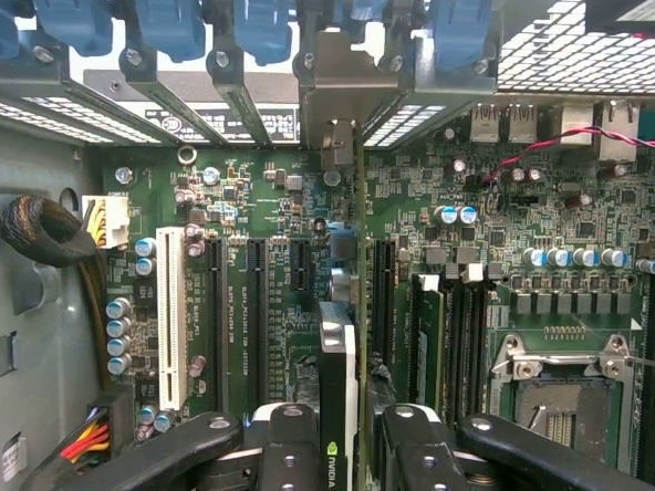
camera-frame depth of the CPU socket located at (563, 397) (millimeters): 226
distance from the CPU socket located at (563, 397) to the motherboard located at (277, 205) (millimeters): 177
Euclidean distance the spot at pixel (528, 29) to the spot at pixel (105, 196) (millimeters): 170
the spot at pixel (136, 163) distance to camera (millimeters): 206
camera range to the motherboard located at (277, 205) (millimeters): 212
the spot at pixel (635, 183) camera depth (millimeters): 221
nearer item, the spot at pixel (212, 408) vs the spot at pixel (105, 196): spot at pixel (105, 196)
